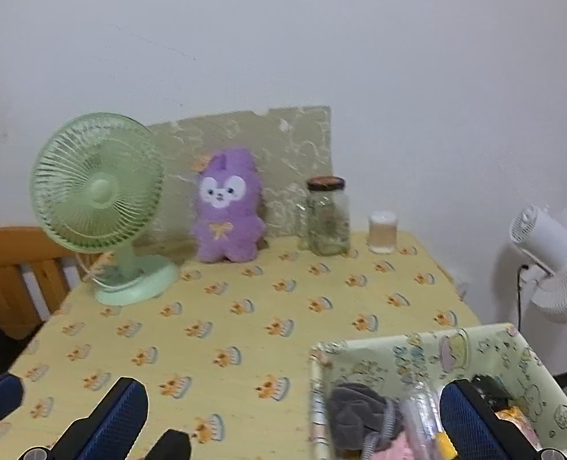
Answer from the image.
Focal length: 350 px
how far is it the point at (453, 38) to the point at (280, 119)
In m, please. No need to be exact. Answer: 0.42 m
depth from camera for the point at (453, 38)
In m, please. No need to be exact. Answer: 0.62 m
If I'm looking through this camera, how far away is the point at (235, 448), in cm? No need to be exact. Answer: 29 cm
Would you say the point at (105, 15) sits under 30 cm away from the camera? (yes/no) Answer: No
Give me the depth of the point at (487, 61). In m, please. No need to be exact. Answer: 0.64 m
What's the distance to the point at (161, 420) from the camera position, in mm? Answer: 323 mm
